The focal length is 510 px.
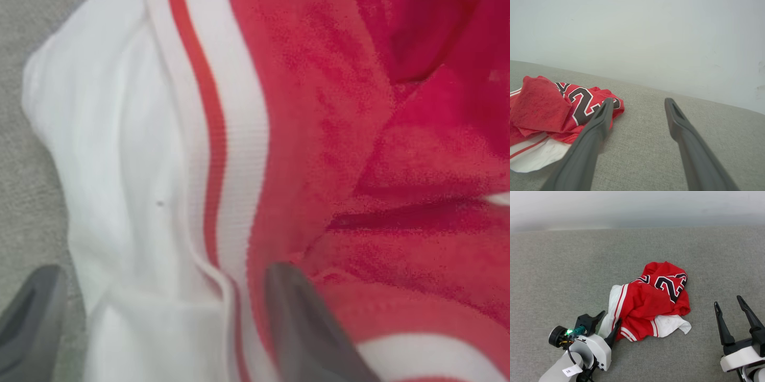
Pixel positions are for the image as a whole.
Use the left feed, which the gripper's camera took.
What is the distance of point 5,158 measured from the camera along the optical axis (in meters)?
0.152

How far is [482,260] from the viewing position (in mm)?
109

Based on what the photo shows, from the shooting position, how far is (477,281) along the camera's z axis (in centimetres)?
10.8

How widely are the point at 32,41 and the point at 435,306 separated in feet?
0.566

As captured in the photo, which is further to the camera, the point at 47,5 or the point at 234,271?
the point at 47,5

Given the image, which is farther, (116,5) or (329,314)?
(116,5)

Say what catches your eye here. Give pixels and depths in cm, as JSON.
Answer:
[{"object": "garment", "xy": [460, 145], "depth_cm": 11.7}]

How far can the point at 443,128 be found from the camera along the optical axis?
11.8 centimetres

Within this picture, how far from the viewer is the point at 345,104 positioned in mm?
107

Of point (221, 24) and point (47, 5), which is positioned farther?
point (47, 5)

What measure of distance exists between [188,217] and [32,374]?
0.127 feet

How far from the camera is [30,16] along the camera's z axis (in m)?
0.208

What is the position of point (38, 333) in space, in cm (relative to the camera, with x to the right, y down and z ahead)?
(-3.6, 2.4, 8.0)

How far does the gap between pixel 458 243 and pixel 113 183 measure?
0.072 meters

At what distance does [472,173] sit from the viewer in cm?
11.6

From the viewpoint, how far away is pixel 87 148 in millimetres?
107

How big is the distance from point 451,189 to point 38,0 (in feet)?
0.613

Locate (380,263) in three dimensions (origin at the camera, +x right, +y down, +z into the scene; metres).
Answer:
(0.026, 0.015, 0.111)
